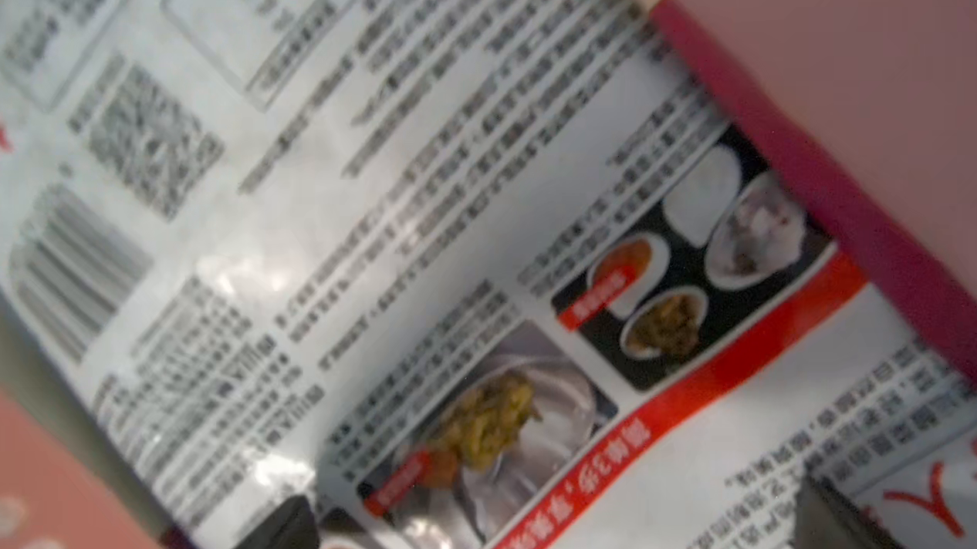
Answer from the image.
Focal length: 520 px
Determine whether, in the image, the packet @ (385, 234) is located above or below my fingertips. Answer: Above
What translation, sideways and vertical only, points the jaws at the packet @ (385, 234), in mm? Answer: Left by 26mm, up by 48mm
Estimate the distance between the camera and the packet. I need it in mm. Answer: Around 83mm
